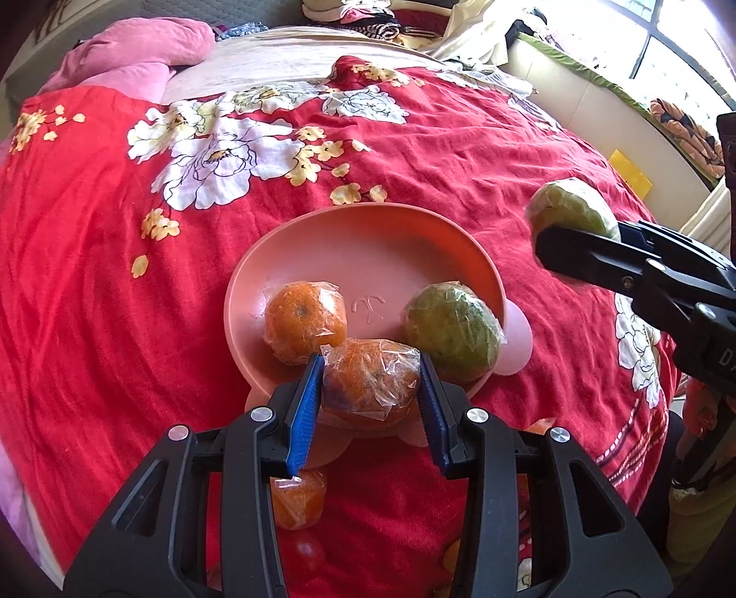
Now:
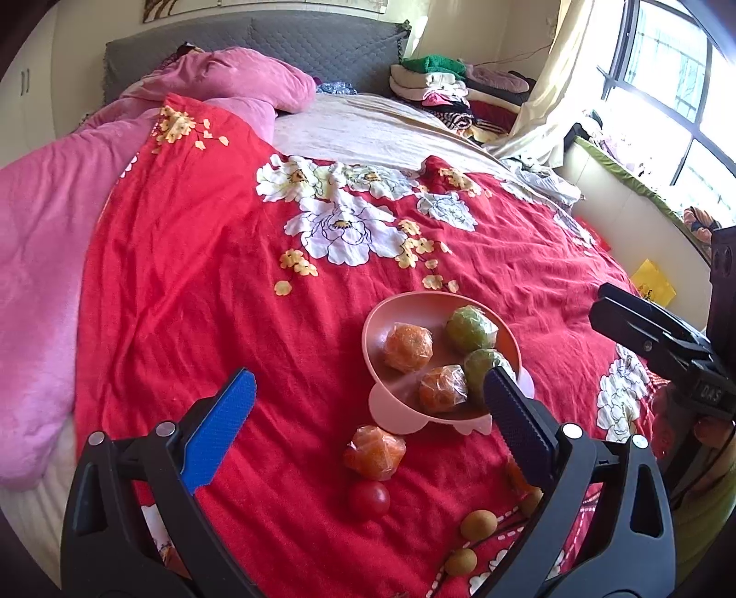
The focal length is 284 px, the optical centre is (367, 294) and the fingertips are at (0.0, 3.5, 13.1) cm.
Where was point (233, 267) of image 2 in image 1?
[97, 259]
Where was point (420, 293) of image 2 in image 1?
[319, 214]
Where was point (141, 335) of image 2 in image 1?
[33, 379]
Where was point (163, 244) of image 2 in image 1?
[26, 265]
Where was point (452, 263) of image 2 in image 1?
[372, 163]
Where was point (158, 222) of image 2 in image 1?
[12, 245]
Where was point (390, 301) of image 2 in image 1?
[271, 236]
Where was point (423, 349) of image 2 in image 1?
[321, 323]
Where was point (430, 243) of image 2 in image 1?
[338, 145]
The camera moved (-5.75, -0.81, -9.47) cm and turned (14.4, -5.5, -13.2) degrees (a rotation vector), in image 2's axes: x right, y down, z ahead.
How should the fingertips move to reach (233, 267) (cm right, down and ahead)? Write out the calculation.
Match in image 1: (97, 259)
Lens distortion: too large to triangulate
Depth by eye ≈ 27.2 cm
Right of the camera ≈ -14.0 cm
Down from the camera ≈ -2.8 cm
From the fingertips = (right, down, depth) − fingertips = (-14.0, -2.8, 27.2) − (0.0, 3.5, 13.1) = (-14.0, -6.3, 14.1) cm
Between the fingers? no
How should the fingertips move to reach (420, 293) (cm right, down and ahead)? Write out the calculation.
Match in image 1: (319, 214)
Lens distortion: small
Corrected for the turn = (319, 214) rotated by (-14.4, 5.5, 13.2) degrees = (358, 282)
Parallax in x = 358 − 420 = -62 px
Pixels from centre = 358 − 367 = -9 px
Depth = (focal length × move right − pixels from centre × move ahead) ÷ parallax = (284 × (-5.75) − (-9) × (-9.47)) ÷ (-62) = (-1633 − 85.23) ÷ (-62) = -1718.23 ÷ (-62) = 27.7 cm
Right of the camera = (x − centre x) × depth ÷ focal length = (420 − 367) × 27.7 ÷ 284 = 5.2 cm
Down from the camera = (y − centre y) × depth ÷ focal length = (293 − 294) × 27.7 ÷ 284 = -0.1 cm
From the fingertips = (right, down, depth) − fingertips = (5.2, -0.1, 27.7) − (0.0, 3.5, 13.1) = (5.2, -3.6, 14.6) cm
Between the fingers? no
